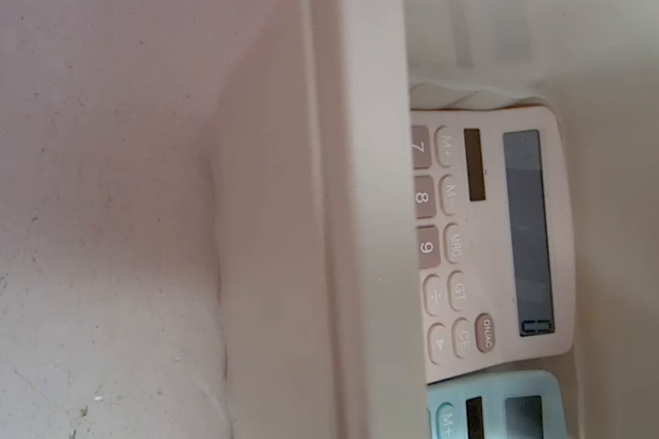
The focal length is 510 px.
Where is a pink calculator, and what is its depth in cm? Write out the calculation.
Position in the image: (490, 237)
Edges: (487, 111), (502, 362)
Size in pixels = √((502 - 487)² + (362 - 111)²) = 251 px
Real size ≈ 11.2 cm
Distance from the camera = focal length · real size / size in pixels = 510 · 11.2 / 251 = 22.8 cm
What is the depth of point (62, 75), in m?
0.18
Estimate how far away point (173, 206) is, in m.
0.20
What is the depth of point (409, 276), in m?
0.10
